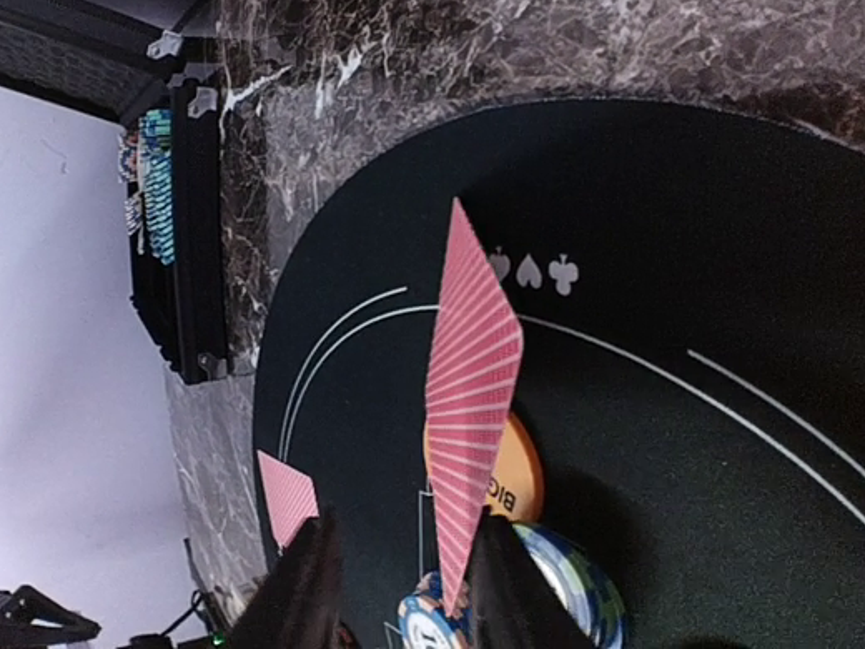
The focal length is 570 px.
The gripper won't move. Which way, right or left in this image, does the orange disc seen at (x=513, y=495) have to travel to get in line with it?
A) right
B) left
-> B) left
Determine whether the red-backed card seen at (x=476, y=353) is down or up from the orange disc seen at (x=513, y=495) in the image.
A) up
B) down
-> A) up
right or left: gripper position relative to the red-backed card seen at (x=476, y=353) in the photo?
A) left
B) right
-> A) left
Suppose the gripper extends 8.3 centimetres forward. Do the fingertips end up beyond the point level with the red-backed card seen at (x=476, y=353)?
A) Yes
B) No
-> A) Yes
